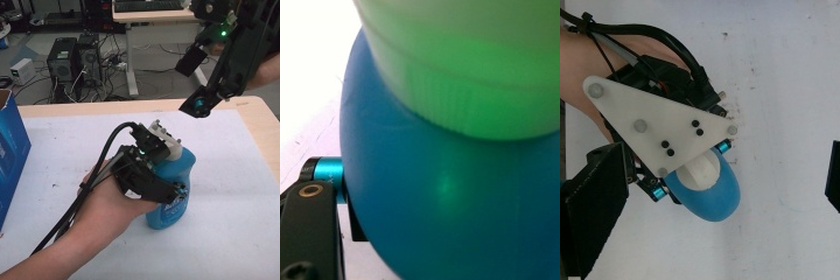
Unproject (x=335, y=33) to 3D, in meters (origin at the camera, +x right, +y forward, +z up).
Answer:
(-0.093, 0.281, 0.117)

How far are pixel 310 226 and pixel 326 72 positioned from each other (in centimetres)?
22.7

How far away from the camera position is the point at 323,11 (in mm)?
296

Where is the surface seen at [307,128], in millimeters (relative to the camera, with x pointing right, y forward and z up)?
(-101, 231, 10)

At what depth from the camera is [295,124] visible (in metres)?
0.23

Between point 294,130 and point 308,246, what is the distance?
0.20m

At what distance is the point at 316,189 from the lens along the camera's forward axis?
0.07 m

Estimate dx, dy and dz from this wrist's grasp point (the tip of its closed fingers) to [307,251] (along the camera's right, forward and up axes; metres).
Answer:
(-0.037, -0.059, -0.016)

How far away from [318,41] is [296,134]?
4.41 inches

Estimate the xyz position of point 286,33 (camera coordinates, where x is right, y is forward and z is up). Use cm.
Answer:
(-14.8, 28.4, 11.8)

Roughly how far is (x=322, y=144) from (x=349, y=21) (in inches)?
5.95

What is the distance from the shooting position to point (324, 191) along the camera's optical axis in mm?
73

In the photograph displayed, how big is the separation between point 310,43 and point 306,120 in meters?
0.10

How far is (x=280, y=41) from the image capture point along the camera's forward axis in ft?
0.92

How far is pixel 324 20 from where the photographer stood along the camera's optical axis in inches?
11.40

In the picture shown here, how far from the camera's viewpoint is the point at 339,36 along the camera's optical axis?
0.28 meters

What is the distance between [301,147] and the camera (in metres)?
0.22

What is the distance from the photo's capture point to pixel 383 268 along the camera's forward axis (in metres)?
0.18

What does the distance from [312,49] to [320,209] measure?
0.25 meters
